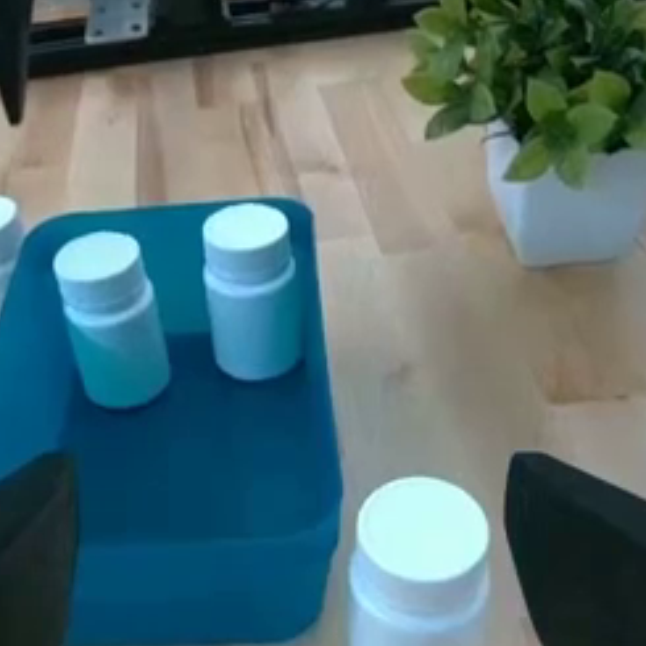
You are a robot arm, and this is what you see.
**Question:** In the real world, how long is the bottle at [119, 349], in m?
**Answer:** 0.078

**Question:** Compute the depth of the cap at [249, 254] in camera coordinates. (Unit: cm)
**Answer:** 34.5

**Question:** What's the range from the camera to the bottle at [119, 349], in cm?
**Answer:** 35.9

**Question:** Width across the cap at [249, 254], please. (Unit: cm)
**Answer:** 3.4

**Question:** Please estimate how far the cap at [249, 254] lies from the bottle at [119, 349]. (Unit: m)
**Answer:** 0.067

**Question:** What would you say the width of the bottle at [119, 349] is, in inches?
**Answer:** 1.5

